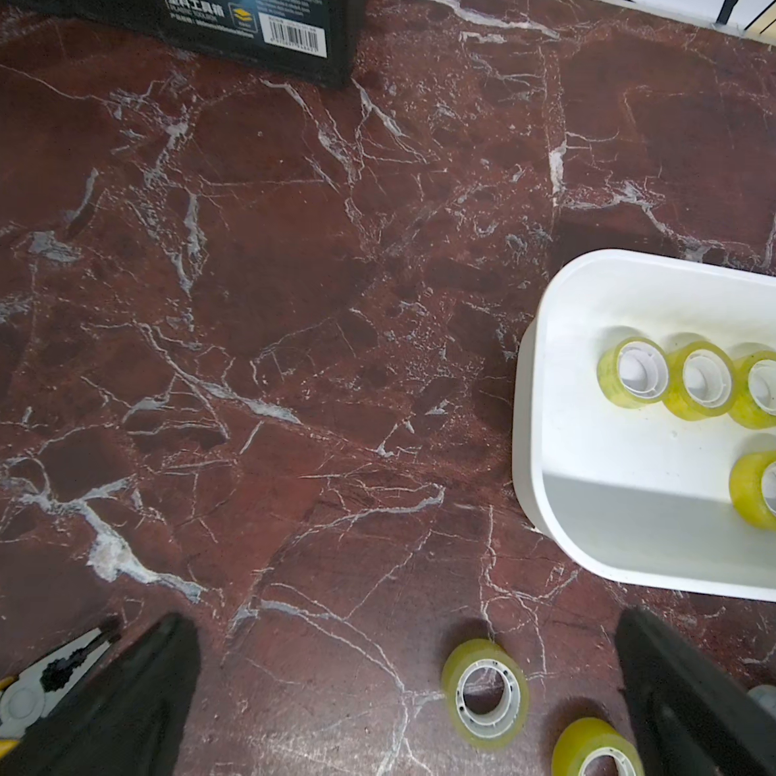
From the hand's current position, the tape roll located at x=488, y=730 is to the right.
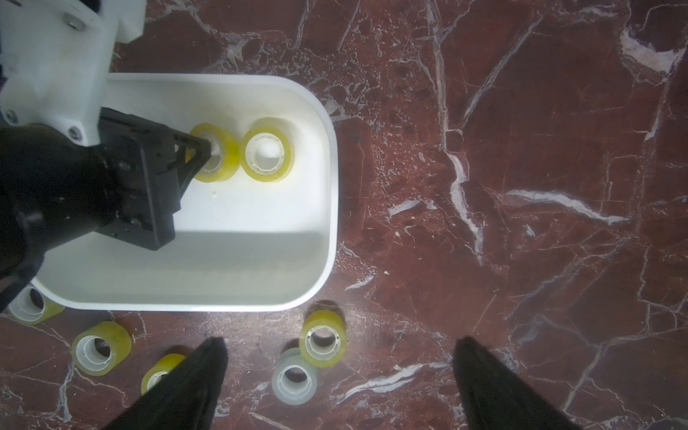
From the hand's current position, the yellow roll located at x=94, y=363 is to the left.
